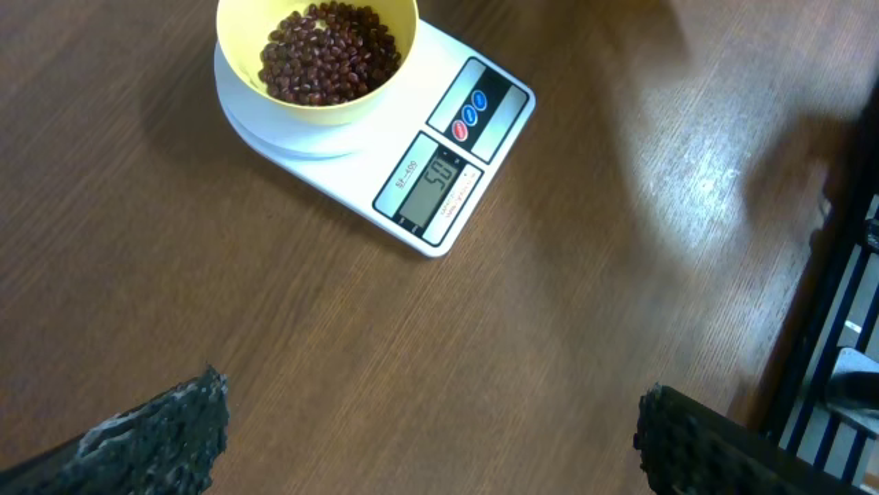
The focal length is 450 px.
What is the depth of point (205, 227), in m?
0.321
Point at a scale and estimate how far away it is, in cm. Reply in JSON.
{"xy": [404, 164], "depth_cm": 31.7}
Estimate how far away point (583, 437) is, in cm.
31.0
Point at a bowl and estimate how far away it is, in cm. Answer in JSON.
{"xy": [252, 29], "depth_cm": 28.7}
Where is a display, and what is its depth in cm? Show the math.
Location: (441, 172)
Edges: (411, 219), (447, 162)
Size in pixels = √((447 − 411)² + (219 − 162)²) = 67 px
Physical size ≈ 4.9 cm
Distance = focal length × physical size / size in pixels = 450 × 4.9 / 67 = 32.9 cm
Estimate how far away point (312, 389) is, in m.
0.304
